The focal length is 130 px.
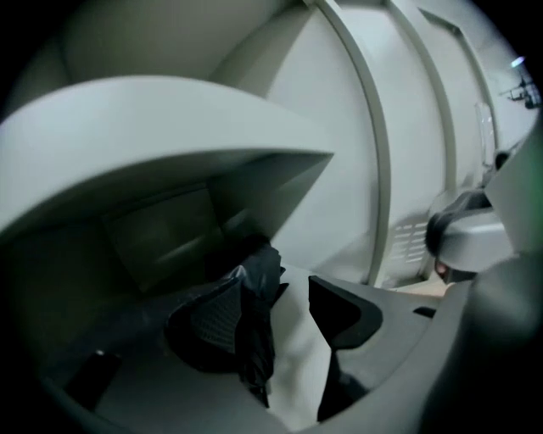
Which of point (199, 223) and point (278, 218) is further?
point (199, 223)

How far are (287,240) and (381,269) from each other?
0.506 feet

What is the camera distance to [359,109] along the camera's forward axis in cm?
9.4

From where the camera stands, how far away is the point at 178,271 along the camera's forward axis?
0.292 metres

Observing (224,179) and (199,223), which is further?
(199,223)

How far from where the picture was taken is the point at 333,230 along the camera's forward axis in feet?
0.555

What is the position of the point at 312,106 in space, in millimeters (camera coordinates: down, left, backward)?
(-130, -48, -120)

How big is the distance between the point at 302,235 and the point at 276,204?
0.221ft

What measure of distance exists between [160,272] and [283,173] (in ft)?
1.275

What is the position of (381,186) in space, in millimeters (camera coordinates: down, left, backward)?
(-31, -116, -110)

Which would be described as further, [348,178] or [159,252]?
[159,252]

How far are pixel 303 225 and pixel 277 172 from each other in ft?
0.296

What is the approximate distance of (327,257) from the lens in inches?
7.55

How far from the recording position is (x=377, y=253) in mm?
129

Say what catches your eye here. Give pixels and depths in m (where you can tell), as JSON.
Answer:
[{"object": "shelf", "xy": [169, 127], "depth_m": 0.022}, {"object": "black folded umbrella", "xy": [254, 319]}]

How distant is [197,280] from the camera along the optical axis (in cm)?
25.8

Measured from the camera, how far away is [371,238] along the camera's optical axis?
0.139 metres

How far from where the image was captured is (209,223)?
14.48 inches
